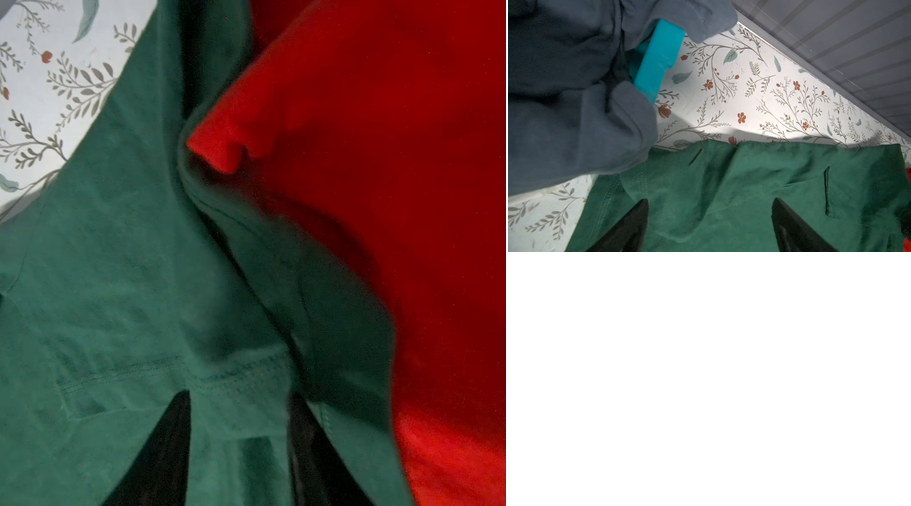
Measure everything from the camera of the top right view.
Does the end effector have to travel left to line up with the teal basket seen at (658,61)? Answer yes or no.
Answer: yes
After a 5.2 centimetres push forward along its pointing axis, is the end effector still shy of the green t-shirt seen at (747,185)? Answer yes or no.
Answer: yes
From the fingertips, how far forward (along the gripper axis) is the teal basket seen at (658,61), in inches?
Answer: around 1 inch
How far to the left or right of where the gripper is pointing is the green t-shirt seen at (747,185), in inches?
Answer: right 2 inches
